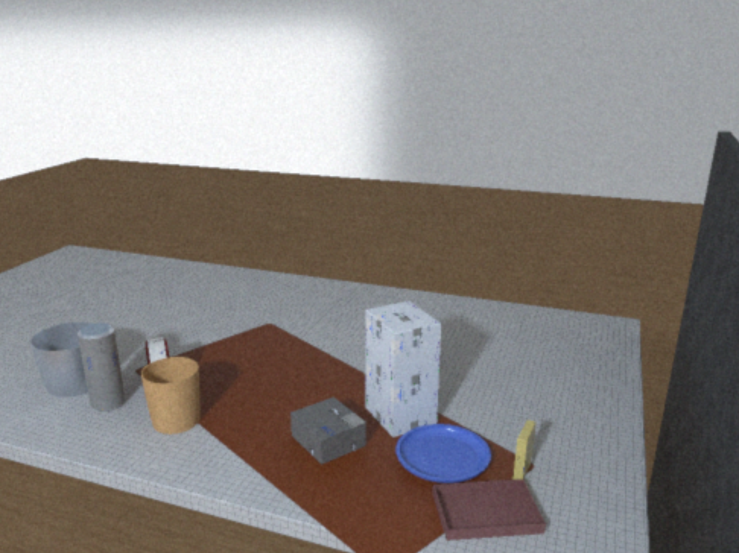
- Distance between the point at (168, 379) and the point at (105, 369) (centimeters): 9
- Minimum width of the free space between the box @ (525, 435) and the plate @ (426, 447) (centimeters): 3
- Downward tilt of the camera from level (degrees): 21
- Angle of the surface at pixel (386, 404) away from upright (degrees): 0
